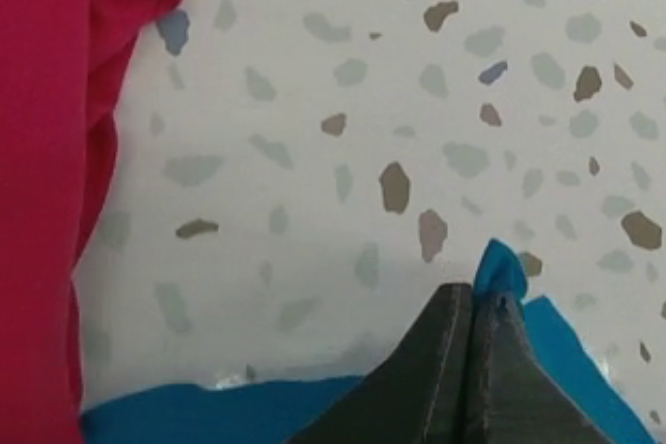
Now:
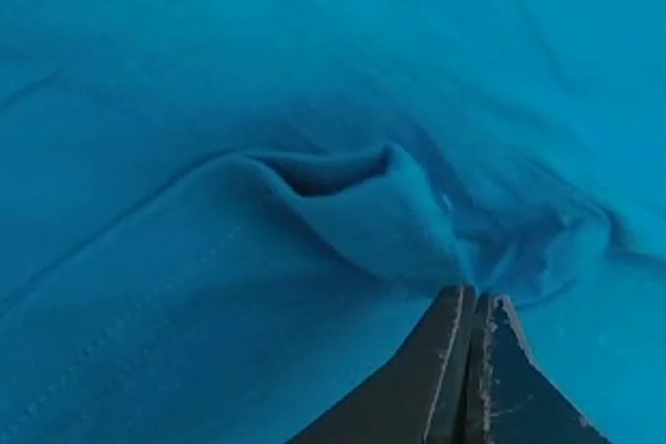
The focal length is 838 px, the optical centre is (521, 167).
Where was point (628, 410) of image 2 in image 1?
out of view
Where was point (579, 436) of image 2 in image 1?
on the gripper
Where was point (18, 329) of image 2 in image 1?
out of view
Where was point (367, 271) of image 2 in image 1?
out of view
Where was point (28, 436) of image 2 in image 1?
out of view
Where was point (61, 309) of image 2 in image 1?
out of view
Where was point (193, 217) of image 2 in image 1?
out of view
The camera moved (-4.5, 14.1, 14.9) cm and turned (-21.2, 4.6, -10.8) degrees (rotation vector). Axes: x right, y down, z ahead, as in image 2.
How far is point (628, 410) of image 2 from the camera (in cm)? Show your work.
In image 1: out of view, so can't triangulate
Depth by eye: about 22.7 cm
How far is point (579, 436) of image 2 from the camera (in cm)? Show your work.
In image 1: it moves with the camera, so can't triangulate
Depth by eye: about 8.3 cm
